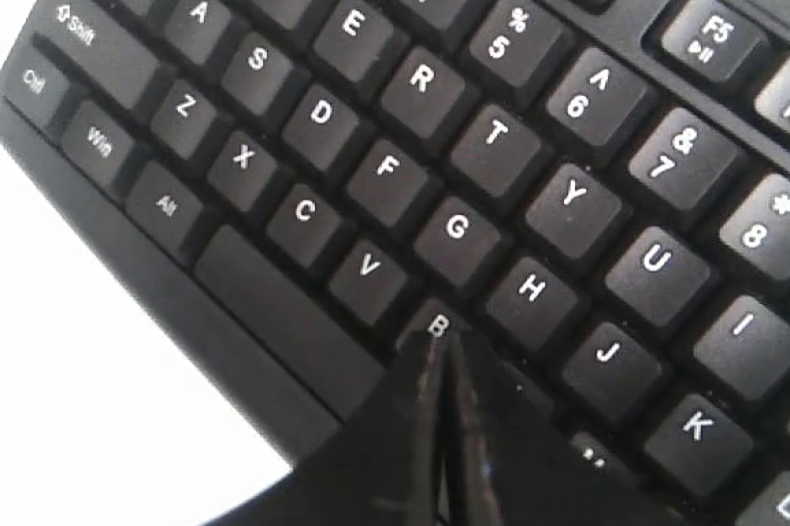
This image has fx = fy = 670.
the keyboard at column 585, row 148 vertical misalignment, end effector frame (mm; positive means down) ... -43
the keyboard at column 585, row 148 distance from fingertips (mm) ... 56
